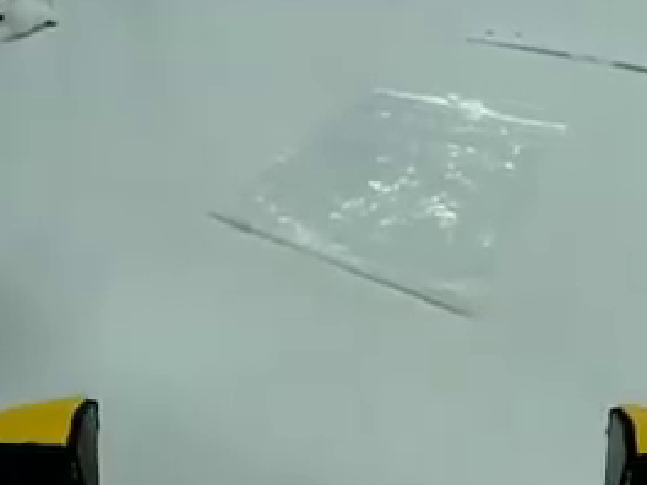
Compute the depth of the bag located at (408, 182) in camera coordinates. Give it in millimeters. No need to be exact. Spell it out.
Three hundred twenty-five millimetres
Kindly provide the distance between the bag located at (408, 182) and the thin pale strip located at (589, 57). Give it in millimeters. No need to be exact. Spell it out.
Three hundred twenty millimetres
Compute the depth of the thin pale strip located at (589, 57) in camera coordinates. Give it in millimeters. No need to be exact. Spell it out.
Four hundred eighty millimetres
